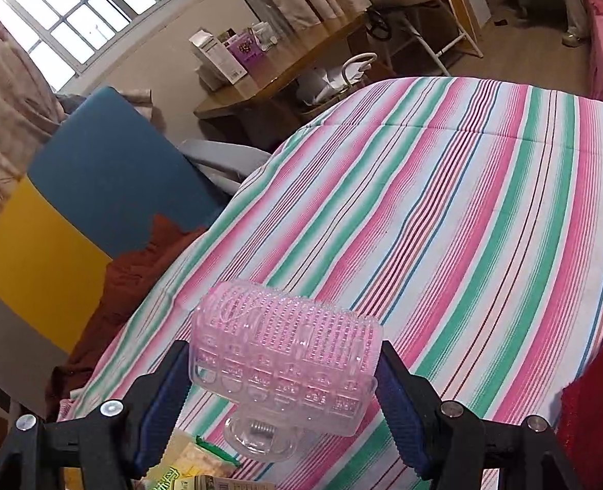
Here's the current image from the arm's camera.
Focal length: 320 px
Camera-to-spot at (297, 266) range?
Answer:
approximately 31 cm
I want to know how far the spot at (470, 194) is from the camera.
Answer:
approximately 25 cm
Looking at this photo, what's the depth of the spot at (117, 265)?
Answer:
approximately 48 cm
